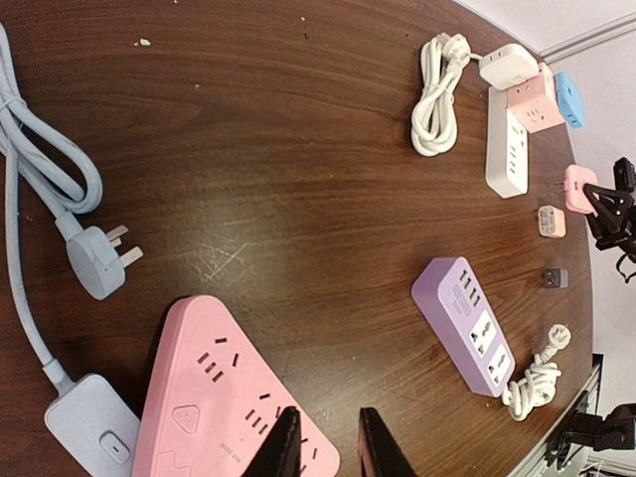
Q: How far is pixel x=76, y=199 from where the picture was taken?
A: 14.1cm.
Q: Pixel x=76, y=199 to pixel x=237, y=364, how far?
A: 12.5cm.
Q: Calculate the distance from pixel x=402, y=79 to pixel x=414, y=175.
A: 10.3cm.
